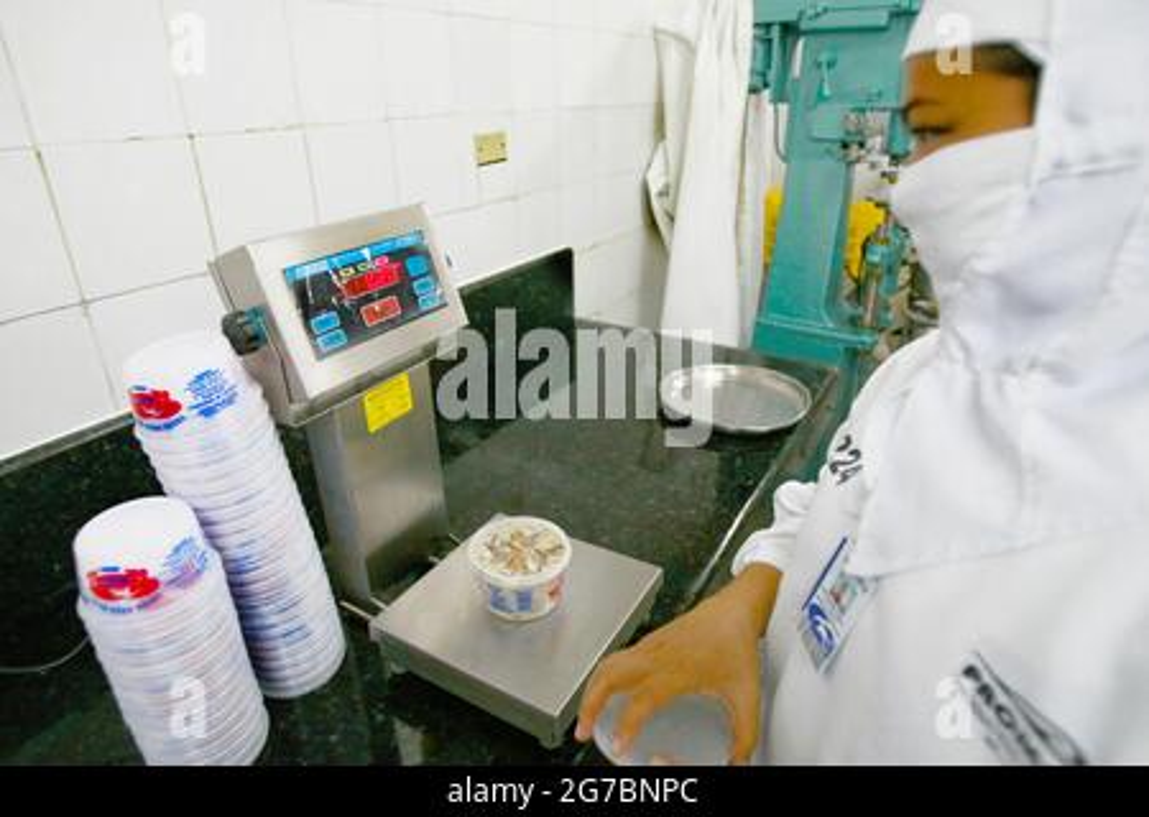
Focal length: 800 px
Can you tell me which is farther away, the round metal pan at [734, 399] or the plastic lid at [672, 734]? round metal pan
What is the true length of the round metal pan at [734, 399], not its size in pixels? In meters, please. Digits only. 0.254
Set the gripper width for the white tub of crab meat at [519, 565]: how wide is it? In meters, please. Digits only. 0.103
